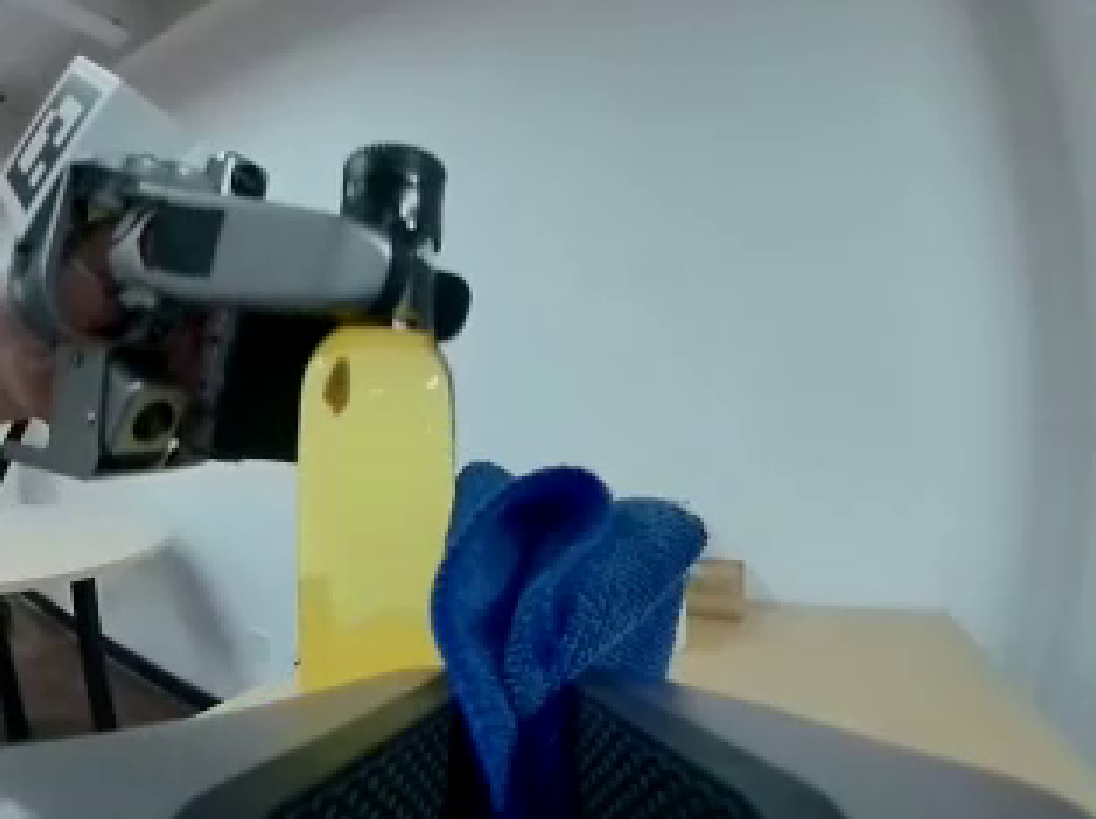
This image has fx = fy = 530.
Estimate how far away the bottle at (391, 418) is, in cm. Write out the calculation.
Actual size ≈ 3.8 cm
Opposite edges: (302, 418), (453, 418)
Apparent size = 453 − 302 = 151 px
Distance = focal length × actual size / apparent size = 530 × 3.8 / 151 = 13.3 cm
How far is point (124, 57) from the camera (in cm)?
180.2
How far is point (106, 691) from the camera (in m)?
1.309
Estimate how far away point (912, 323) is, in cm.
84.6
